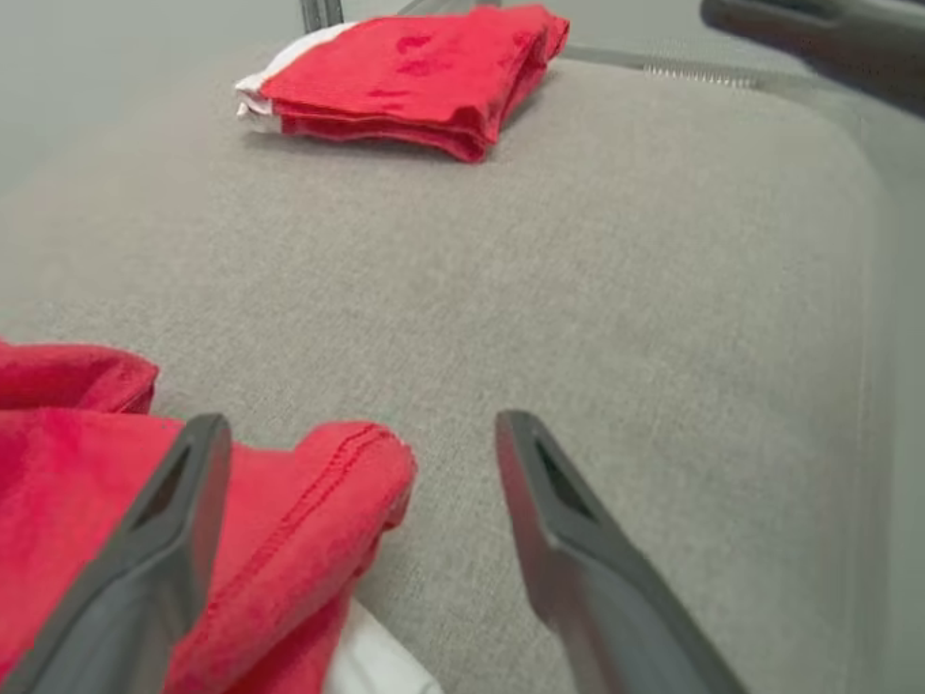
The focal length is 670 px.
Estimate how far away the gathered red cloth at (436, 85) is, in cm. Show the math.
True size ≈ 16.3 cm
Endpoints: (260, 91), (539, 82)
Apparent size = √((539 - 260)² + (91 - 82)²) = 279 px
Distance = focal length × true size / apparent size = 670 × 16.3 / 279 = 39.1 cm
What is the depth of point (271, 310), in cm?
29.0
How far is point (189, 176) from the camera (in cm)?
38.6
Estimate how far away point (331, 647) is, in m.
0.14
